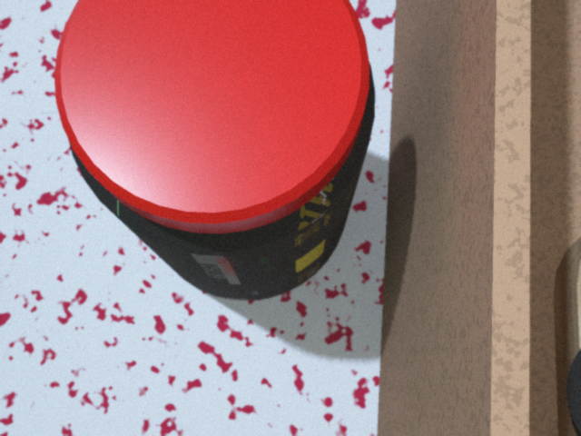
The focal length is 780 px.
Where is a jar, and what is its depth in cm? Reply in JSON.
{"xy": [221, 130], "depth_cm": 16.8}
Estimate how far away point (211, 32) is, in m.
0.173
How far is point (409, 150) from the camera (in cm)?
24.0
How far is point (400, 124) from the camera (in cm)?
27.0
